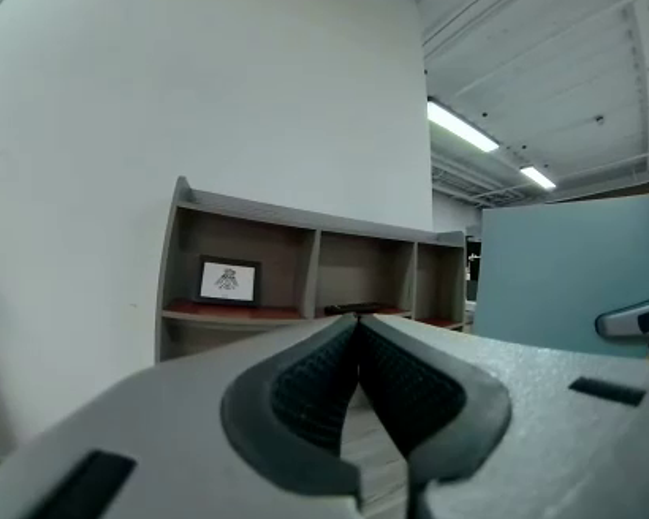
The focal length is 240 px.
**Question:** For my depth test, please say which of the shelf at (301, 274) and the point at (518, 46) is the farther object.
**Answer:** The farther one is the point at (518, 46).

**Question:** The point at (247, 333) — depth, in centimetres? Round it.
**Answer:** It's about 61 cm away.

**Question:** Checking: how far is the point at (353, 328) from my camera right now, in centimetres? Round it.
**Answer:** Depth: 11 cm.

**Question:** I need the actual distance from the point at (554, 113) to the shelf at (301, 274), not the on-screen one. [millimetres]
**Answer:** Looks like 3142 mm.

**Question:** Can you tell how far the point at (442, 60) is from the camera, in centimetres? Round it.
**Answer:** About 135 cm.

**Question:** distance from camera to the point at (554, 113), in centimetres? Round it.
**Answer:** Around 157 cm.

